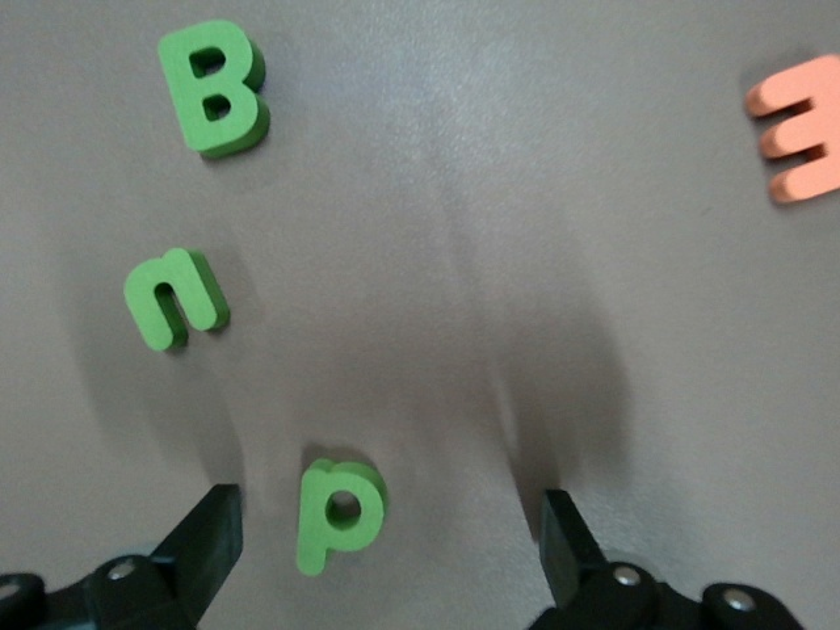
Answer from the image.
side offset the small green foam letter located at column 223, row 117 (cm): 4.5 to the left
